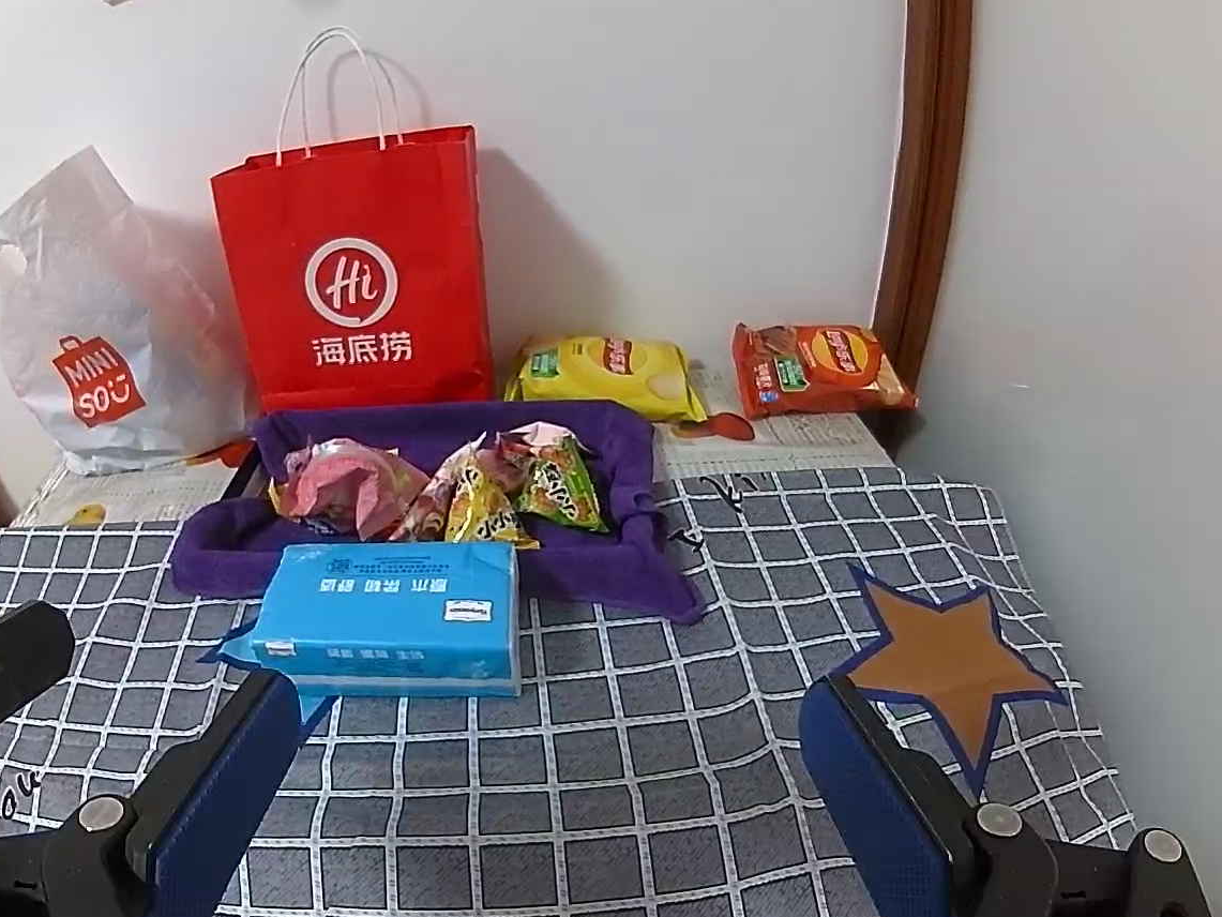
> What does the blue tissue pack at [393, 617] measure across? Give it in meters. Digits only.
0.095
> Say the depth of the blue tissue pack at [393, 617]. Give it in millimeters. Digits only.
362
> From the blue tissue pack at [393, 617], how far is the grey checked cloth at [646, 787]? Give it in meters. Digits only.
0.169
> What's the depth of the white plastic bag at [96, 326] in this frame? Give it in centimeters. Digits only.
47.8
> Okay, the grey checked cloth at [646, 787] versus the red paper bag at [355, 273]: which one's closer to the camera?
grey checked cloth
